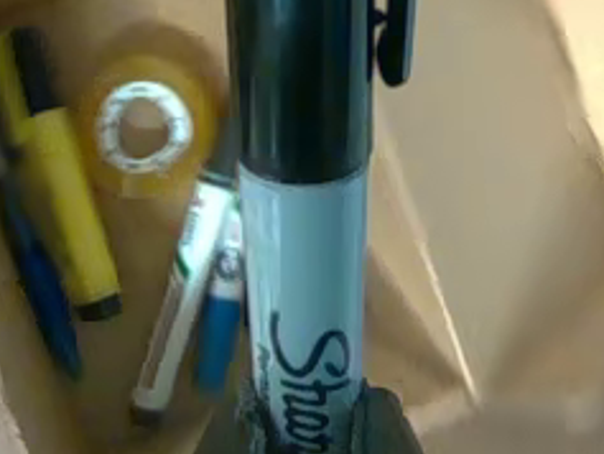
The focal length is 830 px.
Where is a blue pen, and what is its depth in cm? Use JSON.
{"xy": [42, 279], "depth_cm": 32.3}
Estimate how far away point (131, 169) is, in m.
0.339
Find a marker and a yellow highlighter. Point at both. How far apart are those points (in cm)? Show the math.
Marker: at (215, 187), depth ≈ 34.2 cm
Yellow highlighter: at (34, 118), depth ≈ 32.0 cm
Offset across the image ≈ 7.3 cm
Depth offset = 34.2 - 32.0 = 2.2 cm
Total distance = √(offset across the image² + depth offset²) = √(7.3² + 2.2²) = 7.6 cm
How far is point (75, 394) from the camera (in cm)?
33.4
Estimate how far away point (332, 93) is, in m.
0.072
